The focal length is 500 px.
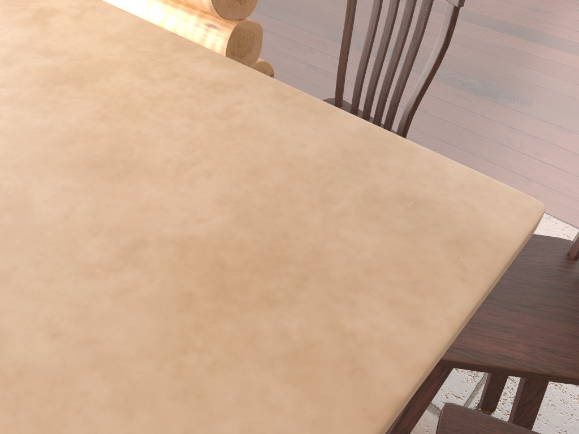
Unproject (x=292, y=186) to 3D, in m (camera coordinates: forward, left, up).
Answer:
(0.79, 0.00, 0.05)

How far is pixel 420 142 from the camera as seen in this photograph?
9.58ft

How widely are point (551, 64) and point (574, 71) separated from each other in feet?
0.53

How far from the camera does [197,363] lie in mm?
575

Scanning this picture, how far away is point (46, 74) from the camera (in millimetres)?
1040

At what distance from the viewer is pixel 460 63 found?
356 centimetres

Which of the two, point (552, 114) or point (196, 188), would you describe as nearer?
point (196, 188)

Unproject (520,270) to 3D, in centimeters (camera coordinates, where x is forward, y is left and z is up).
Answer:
(117, -54, -12)

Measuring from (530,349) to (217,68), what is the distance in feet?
2.85

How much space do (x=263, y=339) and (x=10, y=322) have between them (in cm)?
31

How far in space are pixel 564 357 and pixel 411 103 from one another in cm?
76

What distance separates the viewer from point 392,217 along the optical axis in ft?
2.41

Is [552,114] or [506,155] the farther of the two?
[552,114]

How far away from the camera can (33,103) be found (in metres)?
0.96

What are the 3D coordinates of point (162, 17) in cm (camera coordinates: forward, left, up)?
(335, 85, 133)

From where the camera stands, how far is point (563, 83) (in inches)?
132

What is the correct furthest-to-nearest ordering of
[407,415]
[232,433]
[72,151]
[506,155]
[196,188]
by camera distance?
[506,155] → [407,415] → [72,151] → [196,188] → [232,433]

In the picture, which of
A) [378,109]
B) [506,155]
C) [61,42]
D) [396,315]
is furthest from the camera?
[506,155]

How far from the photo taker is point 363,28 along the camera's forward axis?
13.0 ft

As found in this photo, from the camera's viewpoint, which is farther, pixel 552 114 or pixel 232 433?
pixel 552 114

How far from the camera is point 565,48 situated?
12.1 feet

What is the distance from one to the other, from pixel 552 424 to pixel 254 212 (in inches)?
62.8

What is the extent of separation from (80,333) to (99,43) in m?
0.78
